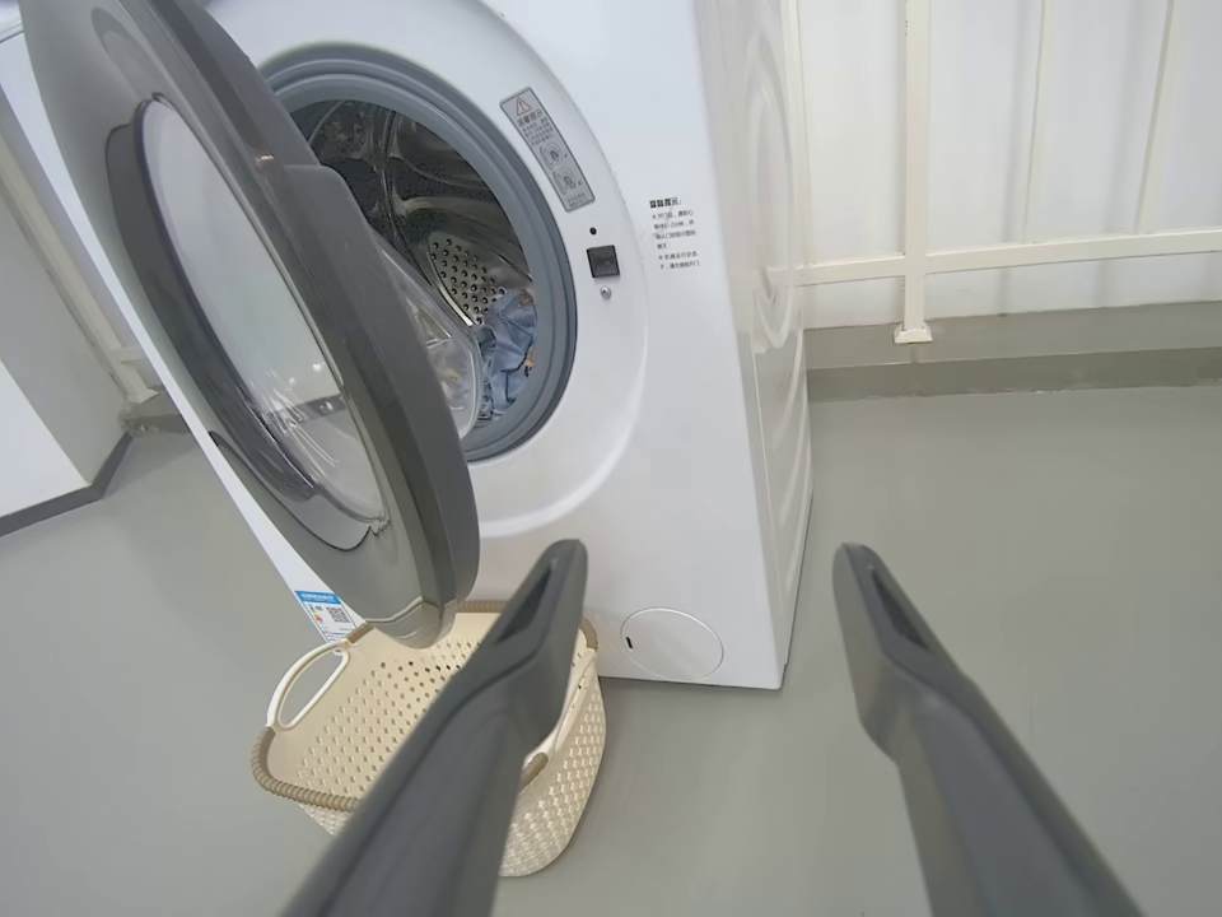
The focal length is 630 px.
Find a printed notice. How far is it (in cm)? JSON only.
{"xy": [671, 214], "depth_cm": 41.1}
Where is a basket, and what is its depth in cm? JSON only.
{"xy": [320, 753], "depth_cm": 57.9}
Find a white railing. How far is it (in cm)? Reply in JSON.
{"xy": [914, 265], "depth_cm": 115.2}
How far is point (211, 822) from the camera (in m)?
0.613
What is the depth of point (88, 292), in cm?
144.7
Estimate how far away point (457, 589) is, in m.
0.346
